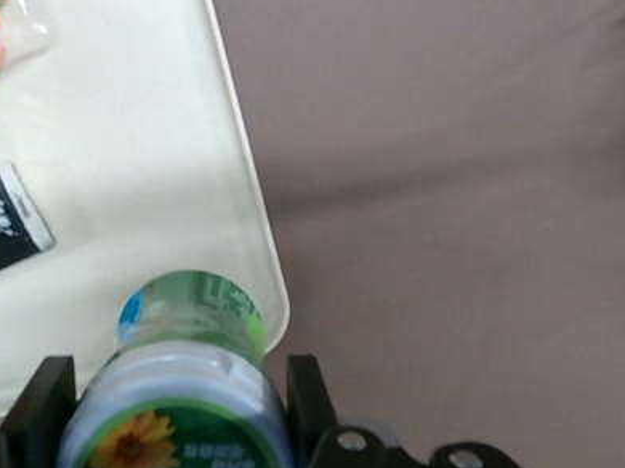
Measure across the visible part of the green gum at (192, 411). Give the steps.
True span ~ 4.7 cm
Endpoints: (76, 411), (282, 411)
Span in the image = 282 - 76 = 206 px
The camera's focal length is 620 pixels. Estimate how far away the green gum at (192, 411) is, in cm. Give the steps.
Distance = focal length * true span / span in the image = 620 * 4.7 / 206 = 14.1 cm
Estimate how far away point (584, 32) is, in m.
0.344
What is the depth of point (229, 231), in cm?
37.1
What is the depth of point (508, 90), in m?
0.352
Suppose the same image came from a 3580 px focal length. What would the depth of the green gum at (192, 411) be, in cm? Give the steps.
Distance = focal length * true span / span in the image = 3580 * 4.7 / 206 = 81.7 cm
